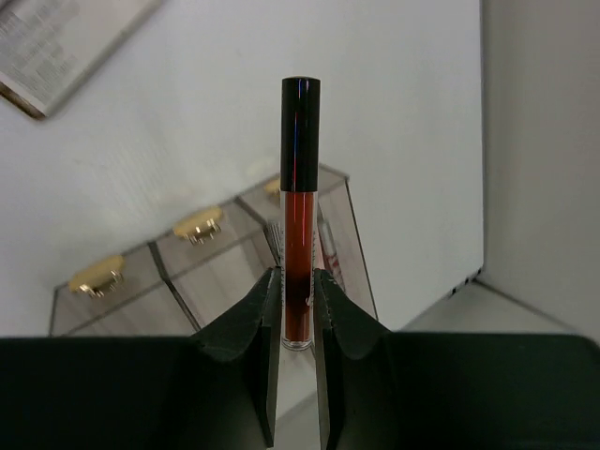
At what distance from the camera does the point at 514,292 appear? 590 mm
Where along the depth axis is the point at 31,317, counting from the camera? 278 mm
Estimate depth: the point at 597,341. 504 mm
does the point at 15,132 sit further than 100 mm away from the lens yes
